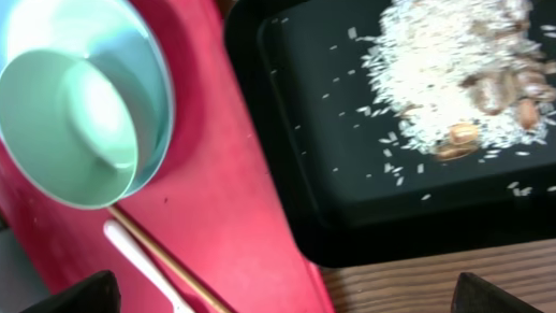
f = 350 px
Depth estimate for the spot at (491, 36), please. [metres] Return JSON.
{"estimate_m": 0.199}
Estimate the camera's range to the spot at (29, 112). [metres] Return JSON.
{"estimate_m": 0.275}
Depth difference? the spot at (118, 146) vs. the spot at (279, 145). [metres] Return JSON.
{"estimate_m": 0.053}
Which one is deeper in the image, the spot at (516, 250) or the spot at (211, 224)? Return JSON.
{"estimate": "spot at (211, 224)"}
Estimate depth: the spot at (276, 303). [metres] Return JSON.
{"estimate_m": 0.317}
